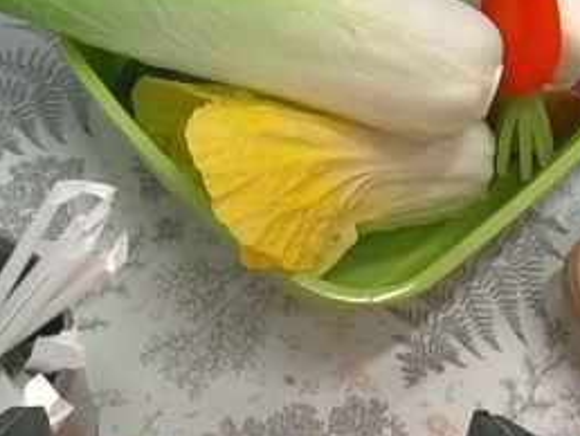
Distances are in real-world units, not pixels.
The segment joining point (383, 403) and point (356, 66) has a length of 0.194 meters.
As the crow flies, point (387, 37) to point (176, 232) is 0.181 meters.
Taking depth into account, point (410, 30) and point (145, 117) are 0.164 meters apart.
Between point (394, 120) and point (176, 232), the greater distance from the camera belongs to point (176, 232).
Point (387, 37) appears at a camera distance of 0.441 meters.
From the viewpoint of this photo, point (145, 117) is 0.517 meters away.
